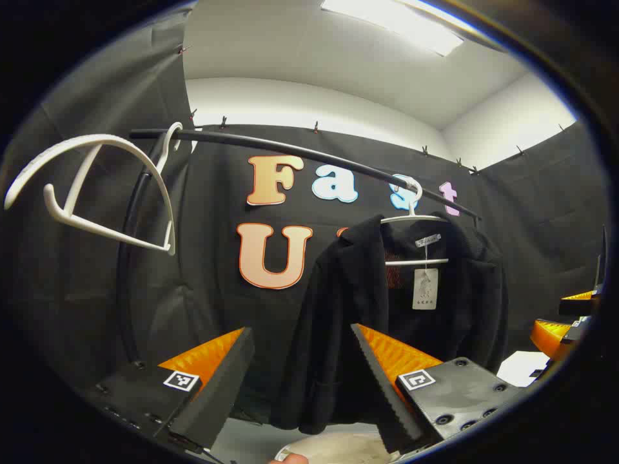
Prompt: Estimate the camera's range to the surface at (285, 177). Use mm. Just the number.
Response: 955

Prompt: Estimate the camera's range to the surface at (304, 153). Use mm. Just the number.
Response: 276

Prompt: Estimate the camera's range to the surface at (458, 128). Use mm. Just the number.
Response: 1714

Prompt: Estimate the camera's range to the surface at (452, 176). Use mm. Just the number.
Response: 1100

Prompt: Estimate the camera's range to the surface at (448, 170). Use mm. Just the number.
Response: 1125

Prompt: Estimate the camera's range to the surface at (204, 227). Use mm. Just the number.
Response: 865

